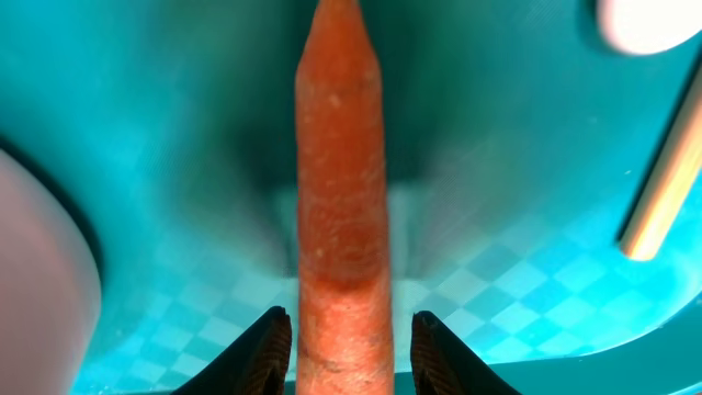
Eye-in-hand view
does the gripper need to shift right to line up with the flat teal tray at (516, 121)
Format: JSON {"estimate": true}
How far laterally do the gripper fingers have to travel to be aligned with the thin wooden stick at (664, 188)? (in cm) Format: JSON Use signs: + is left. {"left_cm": -7.5}
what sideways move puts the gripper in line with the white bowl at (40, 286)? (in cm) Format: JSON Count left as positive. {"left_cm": 6.5}
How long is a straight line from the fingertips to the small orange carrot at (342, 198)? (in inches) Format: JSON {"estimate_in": 1.6}
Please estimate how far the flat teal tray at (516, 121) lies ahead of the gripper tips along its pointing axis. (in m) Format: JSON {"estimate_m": 0.008}
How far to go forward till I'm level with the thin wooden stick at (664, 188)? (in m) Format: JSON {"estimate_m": 0.006}
